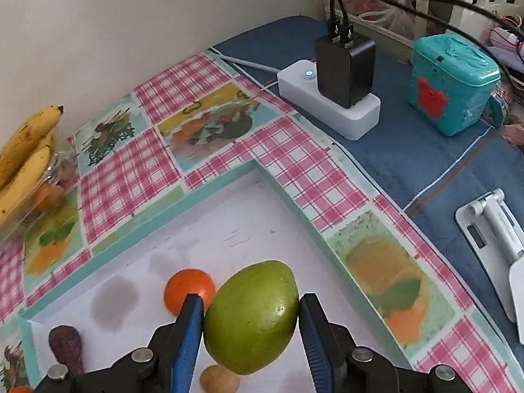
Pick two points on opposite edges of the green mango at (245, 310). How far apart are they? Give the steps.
True size ~ 3.5 cm
Opposite edges: (214, 295), (292, 334)
Size in pixels = sqrt((292 - 214)**2 + (334 - 295)**2) = 87 px
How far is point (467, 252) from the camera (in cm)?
18.5
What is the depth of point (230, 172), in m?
0.23
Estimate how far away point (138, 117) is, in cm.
36.0
